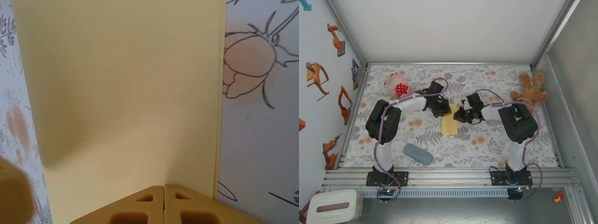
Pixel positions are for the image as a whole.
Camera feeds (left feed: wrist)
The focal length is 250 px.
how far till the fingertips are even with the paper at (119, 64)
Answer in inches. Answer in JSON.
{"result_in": 1.0}
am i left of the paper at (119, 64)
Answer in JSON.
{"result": false}
